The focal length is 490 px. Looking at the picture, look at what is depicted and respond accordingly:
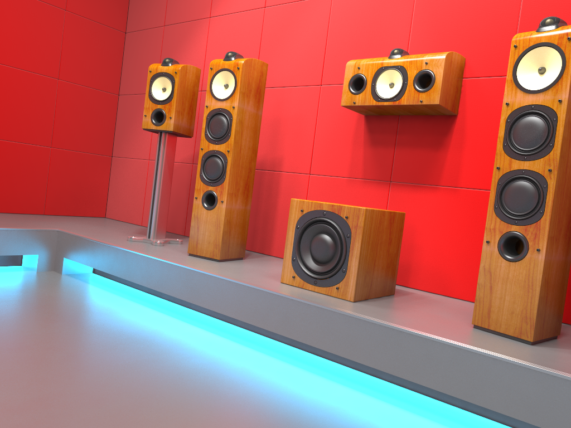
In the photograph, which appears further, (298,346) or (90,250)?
(90,250)

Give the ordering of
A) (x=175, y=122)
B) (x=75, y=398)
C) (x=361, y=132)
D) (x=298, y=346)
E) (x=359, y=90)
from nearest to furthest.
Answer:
(x=75, y=398) < (x=298, y=346) < (x=359, y=90) < (x=361, y=132) < (x=175, y=122)

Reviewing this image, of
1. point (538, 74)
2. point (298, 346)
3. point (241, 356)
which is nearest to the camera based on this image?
point (538, 74)

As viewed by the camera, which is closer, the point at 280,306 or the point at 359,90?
the point at 280,306

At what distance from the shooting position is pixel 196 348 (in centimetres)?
188

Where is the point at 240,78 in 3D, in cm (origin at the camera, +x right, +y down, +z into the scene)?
(-22, -66, 240)

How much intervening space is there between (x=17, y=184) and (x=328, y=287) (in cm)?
261

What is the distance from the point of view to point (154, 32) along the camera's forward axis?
374 centimetres

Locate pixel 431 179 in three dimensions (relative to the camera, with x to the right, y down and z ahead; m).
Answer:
(0.69, -0.16, 2.33)

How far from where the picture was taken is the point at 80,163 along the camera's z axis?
3817 mm

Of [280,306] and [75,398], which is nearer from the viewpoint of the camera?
[75,398]

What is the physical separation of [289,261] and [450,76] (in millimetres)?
1066

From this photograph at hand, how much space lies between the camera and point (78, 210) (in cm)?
385

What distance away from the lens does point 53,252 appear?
2.92 metres

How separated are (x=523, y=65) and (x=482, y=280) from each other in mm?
723

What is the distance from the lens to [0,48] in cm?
329

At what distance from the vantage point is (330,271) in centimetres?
194

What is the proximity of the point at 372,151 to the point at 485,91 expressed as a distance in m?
0.60

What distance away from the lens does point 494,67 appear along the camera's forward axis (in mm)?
2178

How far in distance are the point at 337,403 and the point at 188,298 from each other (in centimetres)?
90

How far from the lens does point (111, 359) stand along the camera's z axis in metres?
1.67

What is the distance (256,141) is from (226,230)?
0.50m

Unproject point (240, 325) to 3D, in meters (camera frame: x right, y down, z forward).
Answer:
(-0.20, 0.51, 2.25)
